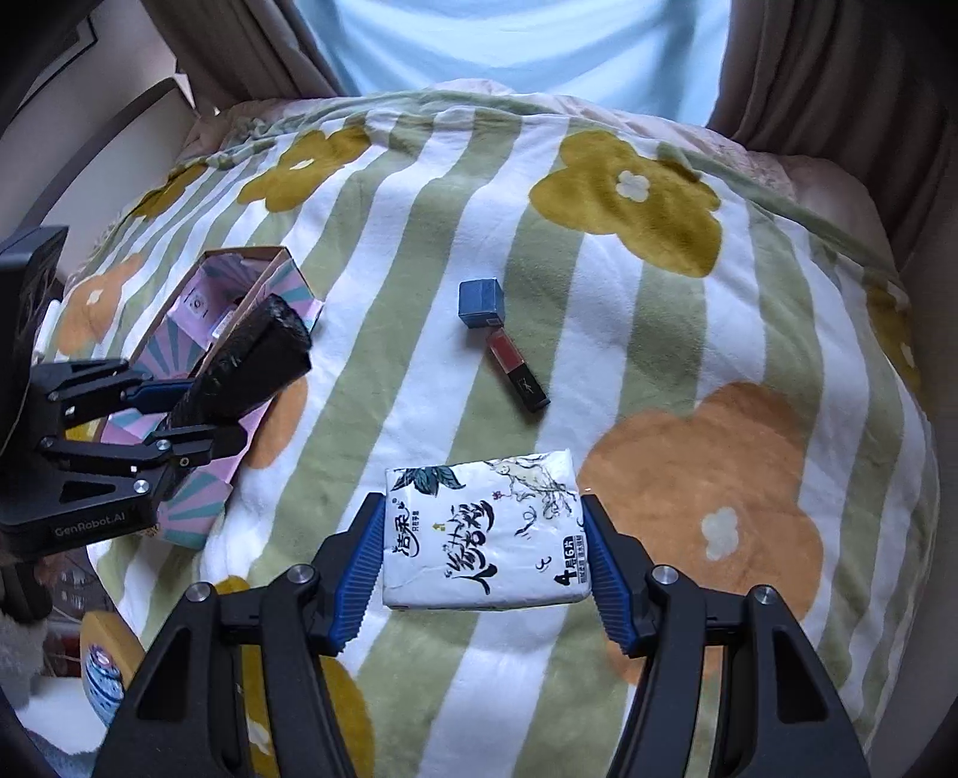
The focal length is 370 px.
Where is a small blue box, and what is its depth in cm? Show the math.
Pixel: (480, 298)
Opposite edges: (479, 279), (482, 326)
Size in pixels = √((482 - 479)² + (326 - 279)²) = 47 px
True size ≈ 4.6 cm
Distance = focal length × true size / size in pixels = 370 × 4.6 / 47 = 36.2 cm
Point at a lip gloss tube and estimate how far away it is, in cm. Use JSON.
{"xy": [500, 344], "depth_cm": 33.5}
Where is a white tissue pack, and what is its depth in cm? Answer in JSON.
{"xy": [477, 536], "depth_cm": 9.7}
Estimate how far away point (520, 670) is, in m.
0.232
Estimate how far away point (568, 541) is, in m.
0.094
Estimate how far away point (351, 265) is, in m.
0.410
